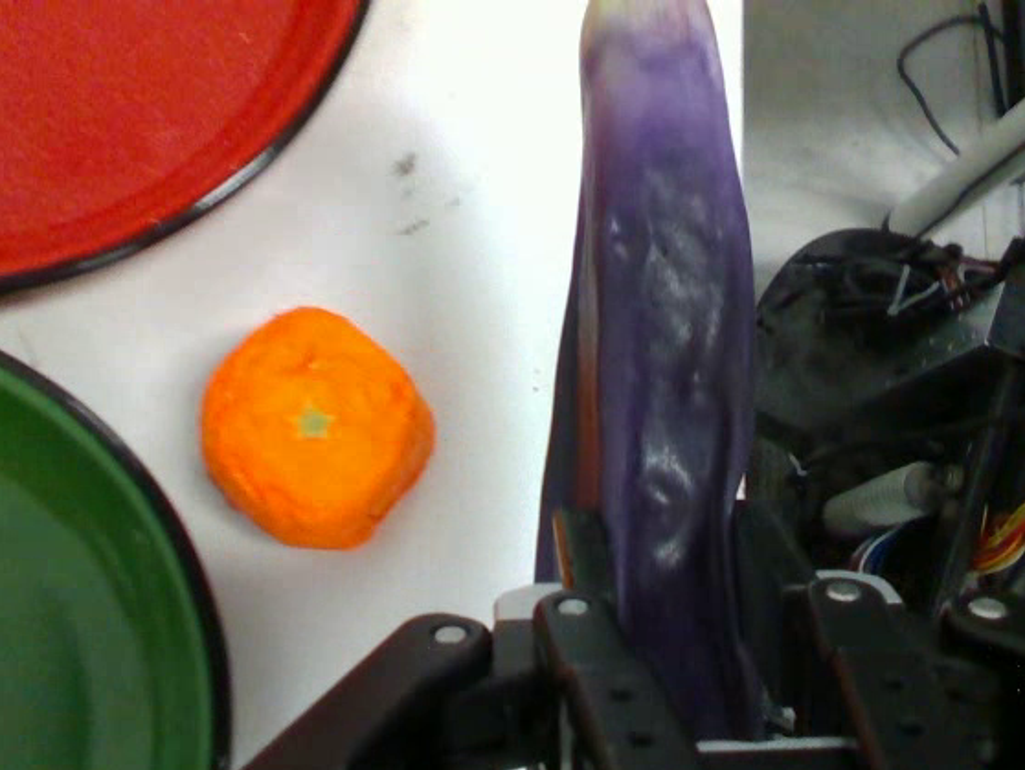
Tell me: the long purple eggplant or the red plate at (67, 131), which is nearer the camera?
long purple eggplant

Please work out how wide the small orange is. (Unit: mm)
56

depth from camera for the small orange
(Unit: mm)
270

